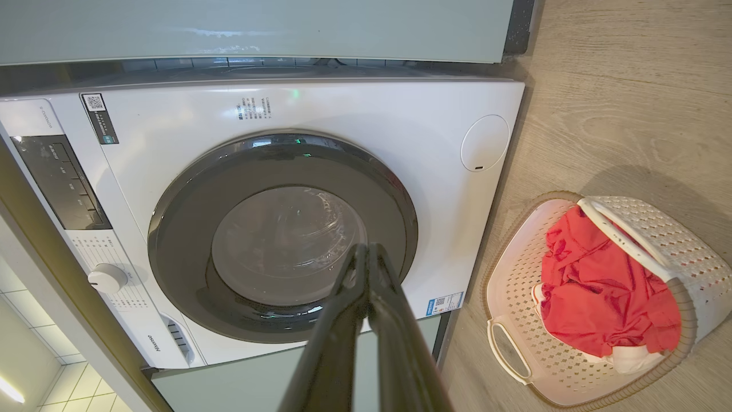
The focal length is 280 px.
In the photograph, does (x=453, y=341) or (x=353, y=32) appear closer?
(x=353, y=32)

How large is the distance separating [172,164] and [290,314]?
1.279 feet

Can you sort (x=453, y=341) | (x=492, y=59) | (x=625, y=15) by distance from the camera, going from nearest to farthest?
(x=625, y=15) < (x=492, y=59) < (x=453, y=341)

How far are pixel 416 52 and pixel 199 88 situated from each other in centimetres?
33.0

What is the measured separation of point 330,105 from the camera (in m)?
0.440

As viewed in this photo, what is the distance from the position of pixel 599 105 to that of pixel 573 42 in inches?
4.65

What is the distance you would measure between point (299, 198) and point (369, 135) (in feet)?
0.561

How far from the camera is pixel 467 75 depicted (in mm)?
518

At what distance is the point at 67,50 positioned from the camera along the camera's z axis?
334 millimetres

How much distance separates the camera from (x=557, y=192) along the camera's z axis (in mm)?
349

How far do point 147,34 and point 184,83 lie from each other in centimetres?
7.0

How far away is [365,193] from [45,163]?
47.3 cm

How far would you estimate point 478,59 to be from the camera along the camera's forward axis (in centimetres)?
48.3

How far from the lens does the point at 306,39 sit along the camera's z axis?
15.89 inches

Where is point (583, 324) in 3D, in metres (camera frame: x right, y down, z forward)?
(0.328, 0.179, 0.405)

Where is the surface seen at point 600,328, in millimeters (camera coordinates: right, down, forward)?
(338, 177, 385)

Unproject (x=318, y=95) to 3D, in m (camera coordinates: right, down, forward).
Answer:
(-0.067, -0.165, 0.430)

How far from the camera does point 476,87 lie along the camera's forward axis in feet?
1.623

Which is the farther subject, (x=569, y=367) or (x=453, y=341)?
(x=453, y=341)

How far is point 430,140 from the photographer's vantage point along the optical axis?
515mm

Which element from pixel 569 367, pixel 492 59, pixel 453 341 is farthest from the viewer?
pixel 453 341

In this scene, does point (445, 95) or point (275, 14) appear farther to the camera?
point (445, 95)

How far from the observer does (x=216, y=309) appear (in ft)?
1.772
